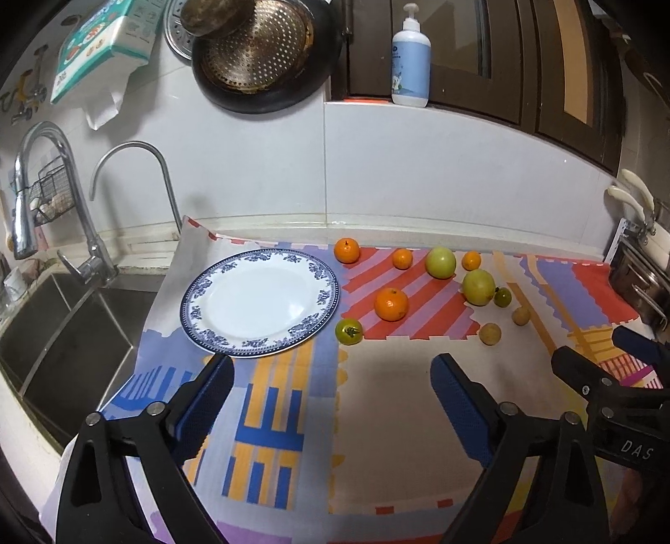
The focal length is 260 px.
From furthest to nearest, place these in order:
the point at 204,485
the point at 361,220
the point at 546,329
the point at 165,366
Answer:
the point at 361,220 → the point at 546,329 → the point at 165,366 → the point at 204,485

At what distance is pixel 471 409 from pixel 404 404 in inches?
6.77

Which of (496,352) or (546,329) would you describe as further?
(546,329)

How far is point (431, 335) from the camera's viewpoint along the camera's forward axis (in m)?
0.290

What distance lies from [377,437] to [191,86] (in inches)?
21.27

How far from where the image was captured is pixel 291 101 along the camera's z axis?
301 millimetres

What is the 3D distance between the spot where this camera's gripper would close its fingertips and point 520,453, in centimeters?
10.1

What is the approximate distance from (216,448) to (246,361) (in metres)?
0.103

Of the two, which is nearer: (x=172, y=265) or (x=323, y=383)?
(x=323, y=383)

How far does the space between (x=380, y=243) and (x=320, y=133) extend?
20.7 cm

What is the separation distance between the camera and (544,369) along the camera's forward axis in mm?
229

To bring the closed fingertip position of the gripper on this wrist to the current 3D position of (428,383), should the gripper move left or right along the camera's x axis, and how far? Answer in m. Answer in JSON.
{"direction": "right", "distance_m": 0.099}

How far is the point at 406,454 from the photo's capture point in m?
0.181

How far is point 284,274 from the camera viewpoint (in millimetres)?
384

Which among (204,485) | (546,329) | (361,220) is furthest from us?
(361,220)

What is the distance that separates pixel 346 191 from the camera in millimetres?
397

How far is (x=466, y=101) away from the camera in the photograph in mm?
327

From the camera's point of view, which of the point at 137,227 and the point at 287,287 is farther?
the point at 137,227

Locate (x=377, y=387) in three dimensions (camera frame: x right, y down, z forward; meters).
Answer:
(0.045, 0.102, 0.238)

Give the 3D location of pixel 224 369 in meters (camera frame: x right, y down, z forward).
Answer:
(-0.044, 0.035, 0.095)

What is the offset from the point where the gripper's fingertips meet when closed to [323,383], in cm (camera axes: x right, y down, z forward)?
(-0.8, 6.3, 11.3)

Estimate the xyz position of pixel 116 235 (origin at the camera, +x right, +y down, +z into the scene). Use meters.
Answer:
(-0.533, -0.121, 0.461)

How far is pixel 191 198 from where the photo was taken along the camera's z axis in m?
0.413

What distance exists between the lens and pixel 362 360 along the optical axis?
264 millimetres

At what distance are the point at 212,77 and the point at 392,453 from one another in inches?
19.49

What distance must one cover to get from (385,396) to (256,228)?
1.120 feet

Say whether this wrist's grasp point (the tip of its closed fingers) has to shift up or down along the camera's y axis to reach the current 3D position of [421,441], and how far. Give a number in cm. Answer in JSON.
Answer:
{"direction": "down", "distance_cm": 10.5}
